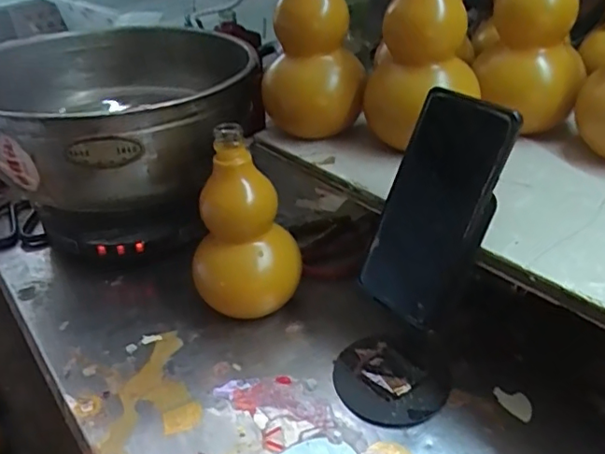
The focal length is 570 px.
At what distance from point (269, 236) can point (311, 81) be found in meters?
0.155

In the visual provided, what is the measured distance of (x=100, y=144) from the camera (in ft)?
1.625

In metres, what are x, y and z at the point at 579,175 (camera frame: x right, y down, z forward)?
(0.233, -0.044, 0.479)

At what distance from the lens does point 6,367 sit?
1329 mm

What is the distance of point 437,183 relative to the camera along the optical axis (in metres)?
0.408

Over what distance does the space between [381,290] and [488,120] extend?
0.491 feet

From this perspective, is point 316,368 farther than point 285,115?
No

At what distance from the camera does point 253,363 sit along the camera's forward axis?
0.485m

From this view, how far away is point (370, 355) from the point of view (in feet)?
1.575

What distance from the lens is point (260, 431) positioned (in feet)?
1.402

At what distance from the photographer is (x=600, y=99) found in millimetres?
471

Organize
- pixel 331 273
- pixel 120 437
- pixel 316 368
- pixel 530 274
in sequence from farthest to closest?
1. pixel 331 273
2. pixel 316 368
3. pixel 120 437
4. pixel 530 274

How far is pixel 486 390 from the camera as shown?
1.473ft

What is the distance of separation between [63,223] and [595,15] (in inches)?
23.65

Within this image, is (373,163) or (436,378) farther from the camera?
(373,163)

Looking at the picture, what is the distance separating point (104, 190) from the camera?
553mm

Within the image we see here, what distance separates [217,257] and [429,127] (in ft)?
0.735

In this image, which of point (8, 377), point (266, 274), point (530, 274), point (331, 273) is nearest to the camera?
point (530, 274)

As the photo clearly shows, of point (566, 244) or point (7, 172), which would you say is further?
point (7, 172)

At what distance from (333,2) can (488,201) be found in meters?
0.253

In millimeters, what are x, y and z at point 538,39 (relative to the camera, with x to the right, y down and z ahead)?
(209, -166, 506)

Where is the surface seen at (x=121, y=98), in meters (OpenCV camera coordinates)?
(-0.212, -0.151, 0.669)

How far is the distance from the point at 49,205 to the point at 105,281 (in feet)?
0.311
